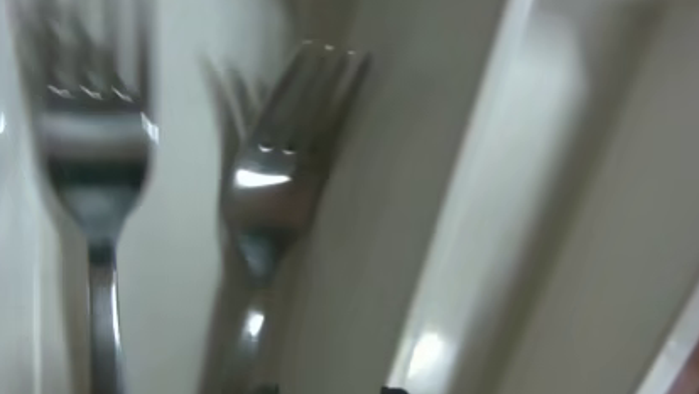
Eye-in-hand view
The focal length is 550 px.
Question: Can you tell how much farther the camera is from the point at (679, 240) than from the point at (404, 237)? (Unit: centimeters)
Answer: ~3.8 centimetres

